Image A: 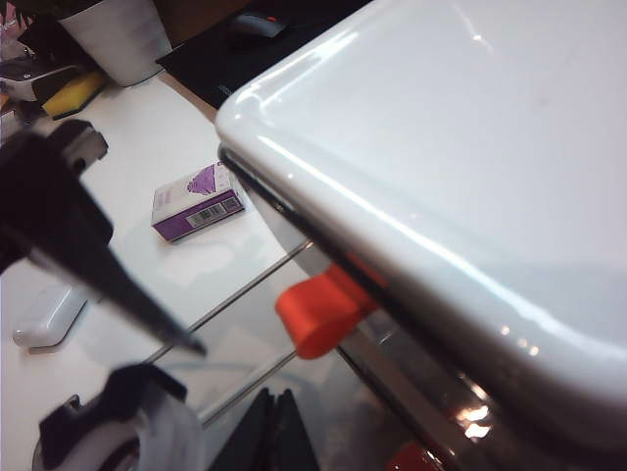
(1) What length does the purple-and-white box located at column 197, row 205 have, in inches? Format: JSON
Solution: {"result_in": 3.0}
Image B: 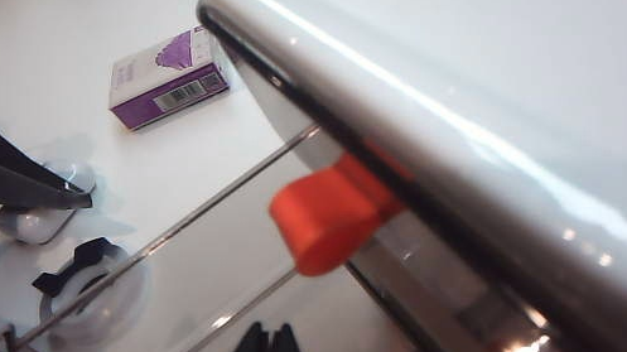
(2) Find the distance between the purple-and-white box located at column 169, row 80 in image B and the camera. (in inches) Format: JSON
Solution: {"result_in": 14.4}
